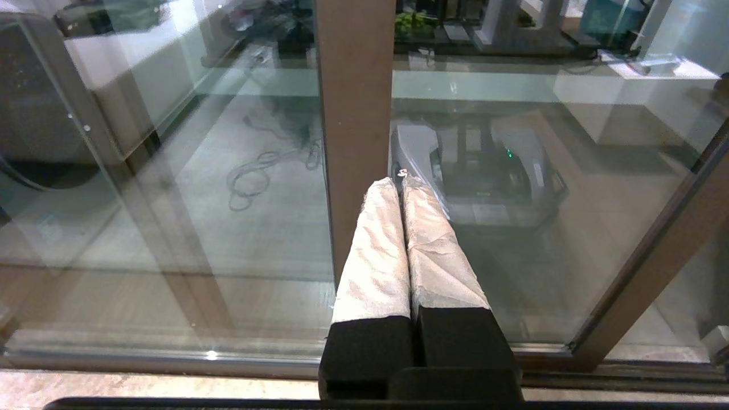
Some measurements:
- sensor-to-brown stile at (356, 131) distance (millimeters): 475
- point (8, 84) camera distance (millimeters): 482
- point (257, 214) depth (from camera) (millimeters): 642
